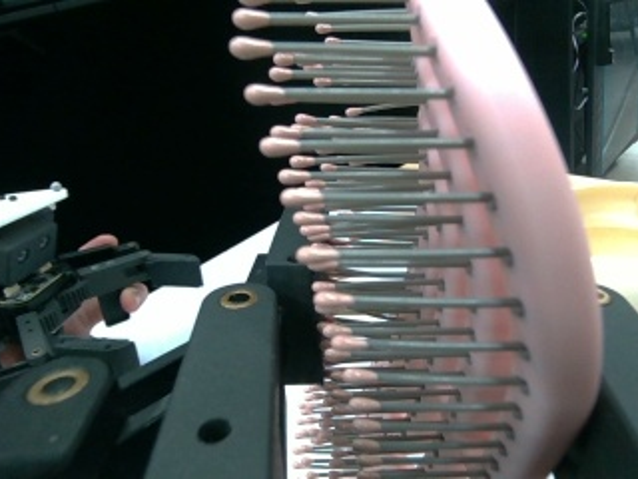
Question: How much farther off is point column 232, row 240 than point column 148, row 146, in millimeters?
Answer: 180 millimeters

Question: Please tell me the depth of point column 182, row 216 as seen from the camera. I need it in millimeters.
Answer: 1194 millimeters

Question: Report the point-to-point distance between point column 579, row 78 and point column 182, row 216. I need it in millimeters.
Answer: 1298 millimeters

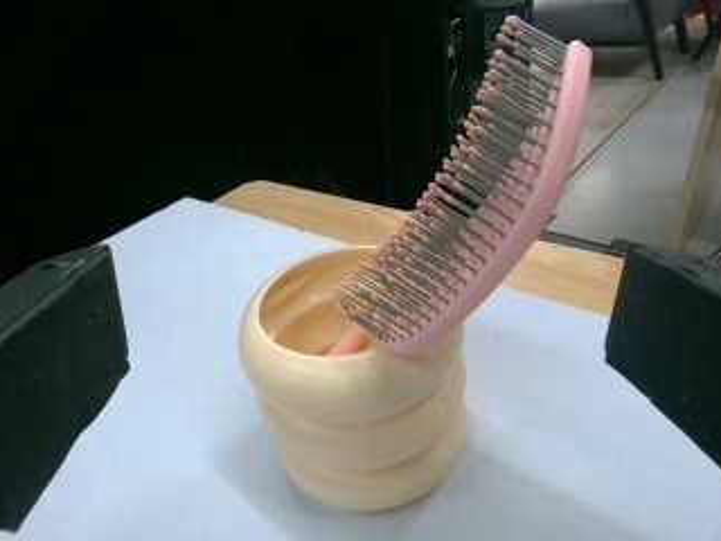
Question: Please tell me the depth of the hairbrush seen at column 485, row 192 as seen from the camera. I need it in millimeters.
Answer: 141 millimeters

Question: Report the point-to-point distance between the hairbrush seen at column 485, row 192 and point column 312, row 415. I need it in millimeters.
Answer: 116 millimeters

